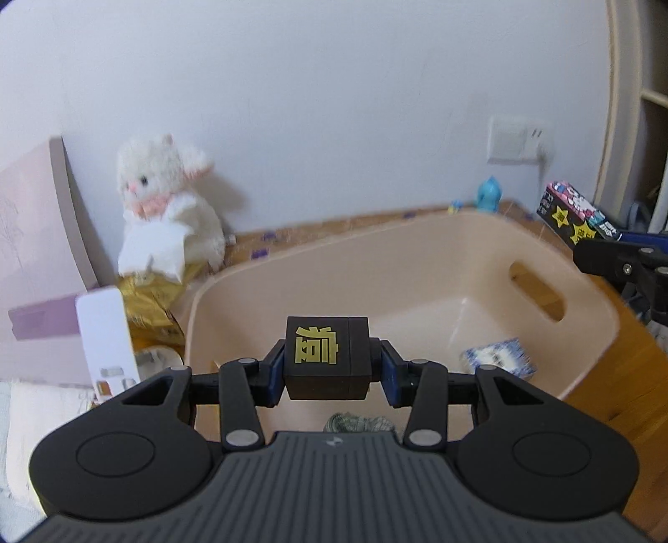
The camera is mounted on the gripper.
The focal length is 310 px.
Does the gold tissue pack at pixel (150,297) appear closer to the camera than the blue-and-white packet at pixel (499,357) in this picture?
No.
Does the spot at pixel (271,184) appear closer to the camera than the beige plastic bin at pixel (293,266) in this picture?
No.
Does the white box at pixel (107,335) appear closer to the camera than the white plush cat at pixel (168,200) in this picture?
Yes.
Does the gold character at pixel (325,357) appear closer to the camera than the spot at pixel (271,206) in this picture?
Yes.
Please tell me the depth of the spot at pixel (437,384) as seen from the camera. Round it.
9 cm.
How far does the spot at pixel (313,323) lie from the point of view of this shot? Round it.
14 cm.
